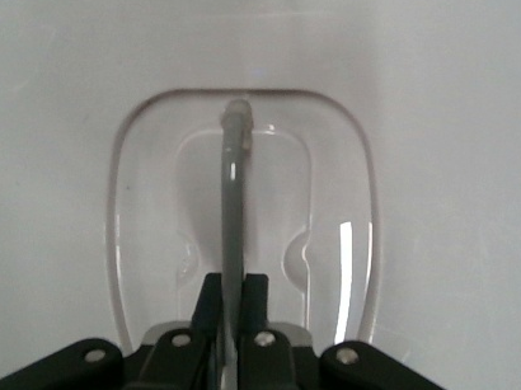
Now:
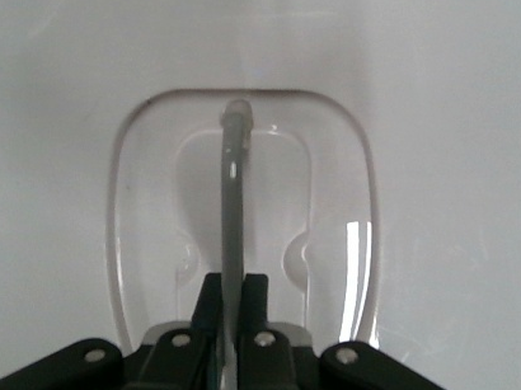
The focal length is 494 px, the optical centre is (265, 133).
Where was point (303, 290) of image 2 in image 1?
moved
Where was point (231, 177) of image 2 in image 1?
moved
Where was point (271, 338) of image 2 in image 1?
on the gripper
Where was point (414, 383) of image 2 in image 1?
on the gripper
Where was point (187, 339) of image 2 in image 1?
on the gripper
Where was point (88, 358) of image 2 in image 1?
on the gripper
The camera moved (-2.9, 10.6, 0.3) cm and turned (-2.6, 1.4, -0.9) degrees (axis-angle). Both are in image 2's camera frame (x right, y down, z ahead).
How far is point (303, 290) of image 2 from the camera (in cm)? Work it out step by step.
Match in image 1: it moved, so can't triangulate
Depth ≈ 17.8 cm
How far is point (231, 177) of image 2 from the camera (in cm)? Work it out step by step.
Match in image 1: it moved, so can't triangulate
Depth ≈ 16.1 cm
